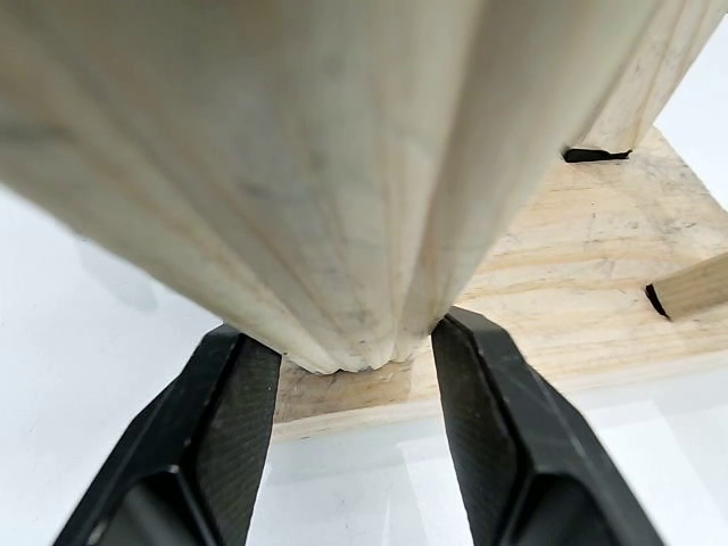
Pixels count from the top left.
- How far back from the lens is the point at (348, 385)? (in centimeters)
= 11.2
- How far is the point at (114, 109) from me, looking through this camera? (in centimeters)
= 3.4
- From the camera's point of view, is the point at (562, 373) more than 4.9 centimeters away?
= yep
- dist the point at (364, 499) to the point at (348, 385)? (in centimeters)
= 3.7
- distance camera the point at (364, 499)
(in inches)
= 4.4
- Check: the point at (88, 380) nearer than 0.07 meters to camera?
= nope
